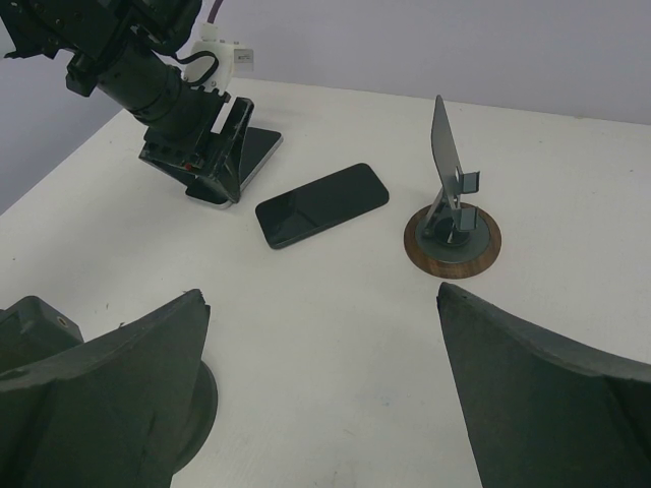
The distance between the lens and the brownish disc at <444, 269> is 37.4 cm.
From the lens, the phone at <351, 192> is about 45.5 cm away.
